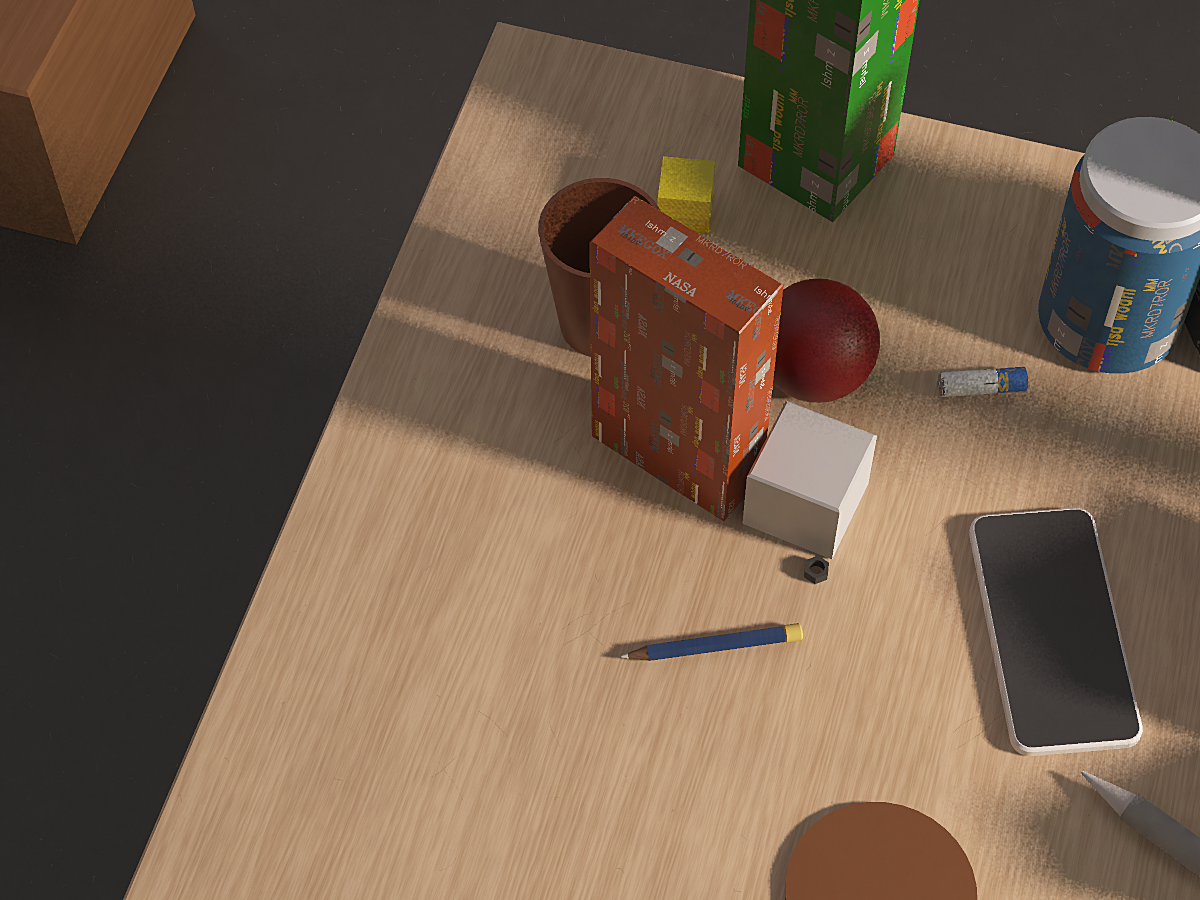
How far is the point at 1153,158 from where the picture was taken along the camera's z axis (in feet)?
4.145

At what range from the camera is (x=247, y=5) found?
272.0 cm

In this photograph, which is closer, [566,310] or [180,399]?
[566,310]

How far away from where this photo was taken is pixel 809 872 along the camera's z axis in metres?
1.195

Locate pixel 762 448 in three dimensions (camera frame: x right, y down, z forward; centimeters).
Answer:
(8.8, -0.1, 127.2)

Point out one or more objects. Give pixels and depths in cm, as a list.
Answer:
- ball (824,341): 129.5 cm
- phone (1054,632): 126.2 cm

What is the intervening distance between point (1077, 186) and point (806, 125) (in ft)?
0.567

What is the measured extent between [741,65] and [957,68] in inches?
9.70

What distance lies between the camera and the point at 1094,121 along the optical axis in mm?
2623

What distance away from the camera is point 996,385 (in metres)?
1.343

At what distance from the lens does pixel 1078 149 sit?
260.2 cm

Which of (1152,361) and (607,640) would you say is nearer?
(607,640)

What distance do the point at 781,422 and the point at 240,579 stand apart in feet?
3.752

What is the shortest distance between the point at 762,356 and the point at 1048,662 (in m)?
0.231

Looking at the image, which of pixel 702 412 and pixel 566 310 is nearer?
pixel 702 412

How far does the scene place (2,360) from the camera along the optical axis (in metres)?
2.458

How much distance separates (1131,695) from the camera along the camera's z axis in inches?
48.91

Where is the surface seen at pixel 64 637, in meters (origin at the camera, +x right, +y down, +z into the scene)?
(-0.524, 0.183, 2.285)
